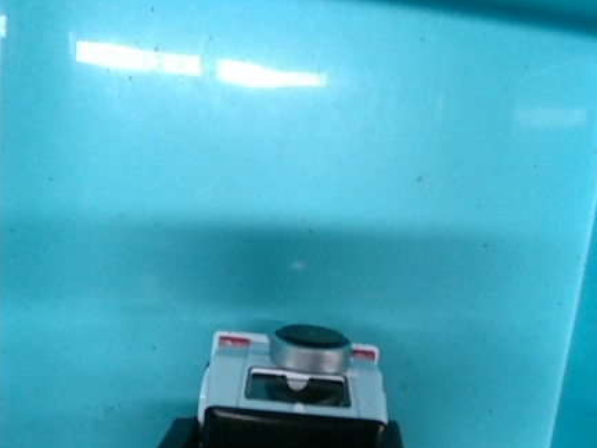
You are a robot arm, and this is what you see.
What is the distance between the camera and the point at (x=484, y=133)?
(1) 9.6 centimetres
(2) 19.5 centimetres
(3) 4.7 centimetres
2
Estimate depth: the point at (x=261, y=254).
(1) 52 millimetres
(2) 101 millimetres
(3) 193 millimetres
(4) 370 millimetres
3
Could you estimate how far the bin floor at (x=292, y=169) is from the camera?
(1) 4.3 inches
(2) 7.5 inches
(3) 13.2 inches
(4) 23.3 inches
2
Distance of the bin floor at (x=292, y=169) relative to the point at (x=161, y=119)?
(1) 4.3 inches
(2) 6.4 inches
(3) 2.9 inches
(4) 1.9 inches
4
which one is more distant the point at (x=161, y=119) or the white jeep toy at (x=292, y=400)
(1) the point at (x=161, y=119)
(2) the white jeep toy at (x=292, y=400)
1
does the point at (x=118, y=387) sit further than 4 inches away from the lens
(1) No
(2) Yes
2
